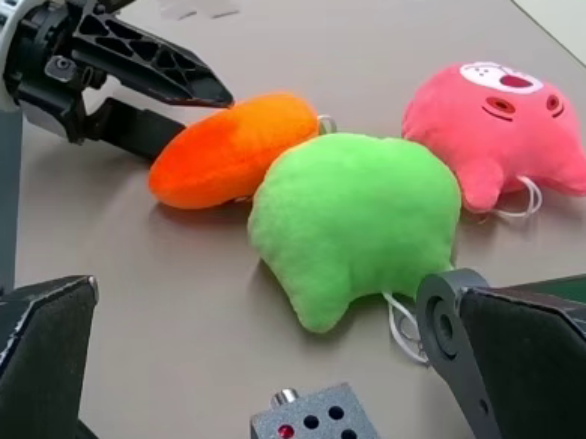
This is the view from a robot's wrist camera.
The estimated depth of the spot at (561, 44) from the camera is 47.3 cm.
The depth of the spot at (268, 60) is 43.4 cm.
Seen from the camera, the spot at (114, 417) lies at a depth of 22.9 cm.
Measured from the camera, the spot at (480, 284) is 20.1 cm away.
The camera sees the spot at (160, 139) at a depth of 33.5 cm.
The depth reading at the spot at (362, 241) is 26.1 cm.
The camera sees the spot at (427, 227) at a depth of 26.8 cm.
